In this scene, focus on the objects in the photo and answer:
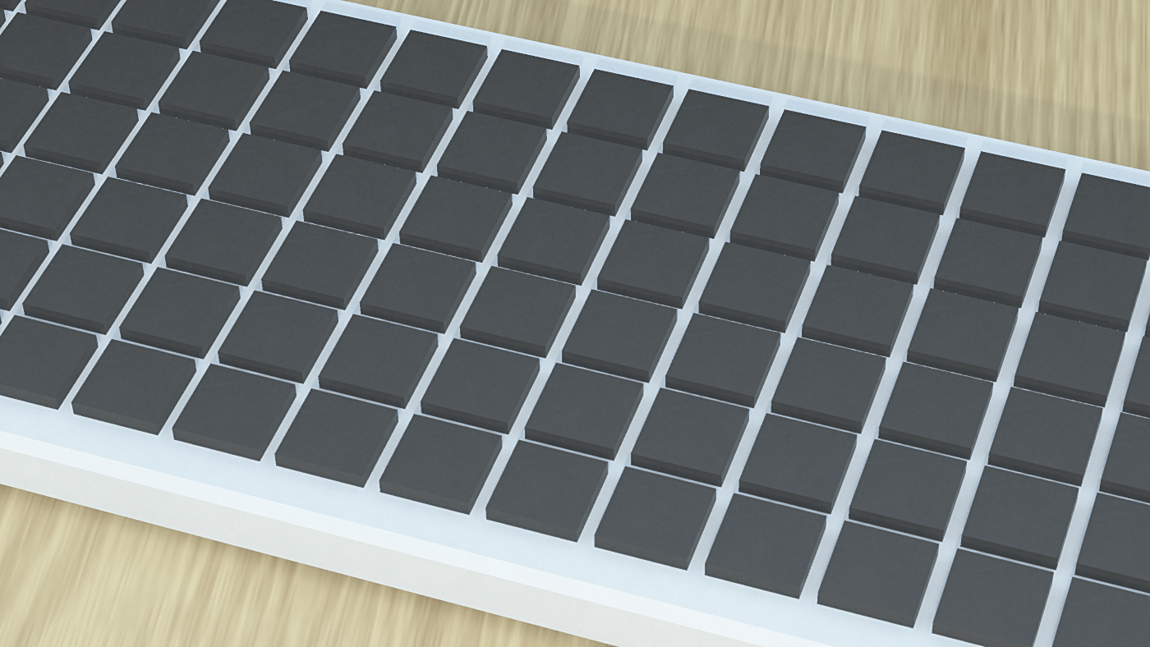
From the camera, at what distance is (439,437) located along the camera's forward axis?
19.27 inches

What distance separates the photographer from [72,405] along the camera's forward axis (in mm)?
497

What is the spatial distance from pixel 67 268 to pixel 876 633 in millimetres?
162

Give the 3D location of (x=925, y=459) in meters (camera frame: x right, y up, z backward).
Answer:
(0.059, -0.023, -0.484)

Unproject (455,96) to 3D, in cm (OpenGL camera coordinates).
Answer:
(-2.3, 4.3, -55.1)

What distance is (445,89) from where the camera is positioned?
0.552 m

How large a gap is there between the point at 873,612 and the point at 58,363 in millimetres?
149

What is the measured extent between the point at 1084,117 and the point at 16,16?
21.1cm

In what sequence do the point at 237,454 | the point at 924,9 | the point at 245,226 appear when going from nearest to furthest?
the point at 237,454 → the point at 245,226 → the point at 924,9

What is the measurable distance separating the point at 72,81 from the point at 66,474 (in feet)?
0.311

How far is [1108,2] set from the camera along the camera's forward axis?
23.37 inches

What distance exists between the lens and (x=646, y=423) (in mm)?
491

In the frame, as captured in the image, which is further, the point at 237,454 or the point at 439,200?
the point at 439,200

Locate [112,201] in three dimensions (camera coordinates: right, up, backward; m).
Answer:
(-0.085, 0.022, -0.532)

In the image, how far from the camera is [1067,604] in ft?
1.515

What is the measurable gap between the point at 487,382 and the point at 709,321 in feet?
0.135

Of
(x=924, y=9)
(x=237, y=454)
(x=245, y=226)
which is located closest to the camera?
(x=237, y=454)

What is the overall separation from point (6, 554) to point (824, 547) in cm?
14.0

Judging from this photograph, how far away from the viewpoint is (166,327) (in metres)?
0.509

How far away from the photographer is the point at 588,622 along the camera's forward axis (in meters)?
0.474

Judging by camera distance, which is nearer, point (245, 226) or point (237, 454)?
point (237, 454)

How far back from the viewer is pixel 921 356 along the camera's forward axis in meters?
0.502
